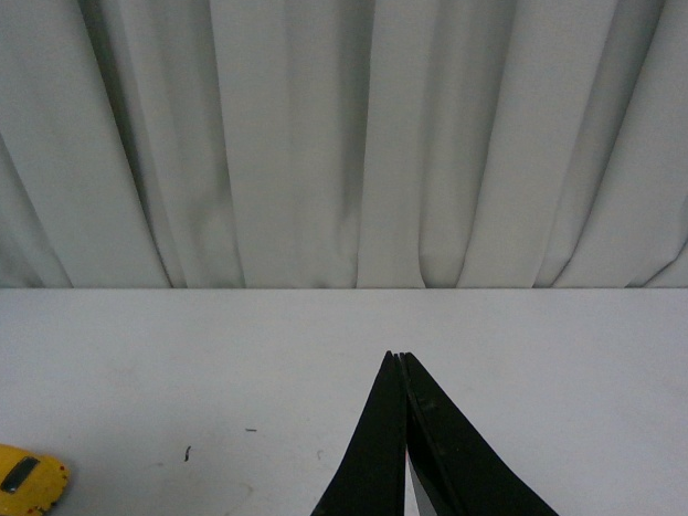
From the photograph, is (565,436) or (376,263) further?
(376,263)

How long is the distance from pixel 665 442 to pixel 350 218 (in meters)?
0.351

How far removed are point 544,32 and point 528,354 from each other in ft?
0.978

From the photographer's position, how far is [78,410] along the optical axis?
1.281ft

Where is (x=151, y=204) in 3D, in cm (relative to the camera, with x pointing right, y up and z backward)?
(-21.1, 5.8, -48.3)

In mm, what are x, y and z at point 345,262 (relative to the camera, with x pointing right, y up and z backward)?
(1, -5, -517)

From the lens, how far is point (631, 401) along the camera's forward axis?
1.307 ft

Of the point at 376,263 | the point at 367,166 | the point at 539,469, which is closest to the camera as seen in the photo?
the point at 539,469

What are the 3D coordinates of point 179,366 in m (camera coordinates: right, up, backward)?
(-0.164, -0.108, -0.437)

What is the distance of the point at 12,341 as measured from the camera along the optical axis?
46.6cm

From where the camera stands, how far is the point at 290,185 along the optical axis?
44.7 cm

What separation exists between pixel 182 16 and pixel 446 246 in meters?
0.346

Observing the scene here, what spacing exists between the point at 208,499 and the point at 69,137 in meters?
0.351

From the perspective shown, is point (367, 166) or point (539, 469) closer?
point (539, 469)

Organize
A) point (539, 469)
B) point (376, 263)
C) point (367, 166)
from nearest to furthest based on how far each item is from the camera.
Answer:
point (539, 469) → point (367, 166) → point (376, 263)

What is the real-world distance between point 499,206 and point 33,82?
1.489 feet

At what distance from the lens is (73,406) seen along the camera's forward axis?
0.396 m

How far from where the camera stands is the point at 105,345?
1.511ft

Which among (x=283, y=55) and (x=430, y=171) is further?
(x=430, y=171)

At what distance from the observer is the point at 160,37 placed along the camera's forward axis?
37.8 cm

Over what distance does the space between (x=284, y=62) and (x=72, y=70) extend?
0.618 feet

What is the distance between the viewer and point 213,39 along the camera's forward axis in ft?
1.271

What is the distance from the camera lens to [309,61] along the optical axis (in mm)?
382
